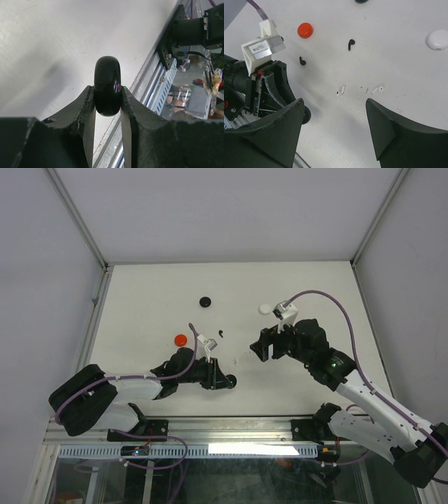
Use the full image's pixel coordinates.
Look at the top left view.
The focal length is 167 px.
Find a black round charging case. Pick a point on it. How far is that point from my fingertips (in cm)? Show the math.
Where the fingertips would meet: at (108, 89), depth ≈ 14.9 cm
Black round charging case: at (108, 86), depth ≈ 11.7 cm
Ahead = object depth - fingertip depth = 11.7 - 14.9 = -3.2 cm
Right of the fingertips ≈ 0.0 cm
Down from the fingertips ≈ -0.6 cm
Straight-line distance = sqrt(ahead^2 + right^2 + down^2) = sqrt((-3.2)^2 + 0.0^2 + (-0.6)^2) = 3.3 cm
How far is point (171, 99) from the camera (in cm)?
41.0
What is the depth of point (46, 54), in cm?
16.0
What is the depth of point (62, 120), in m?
0.072
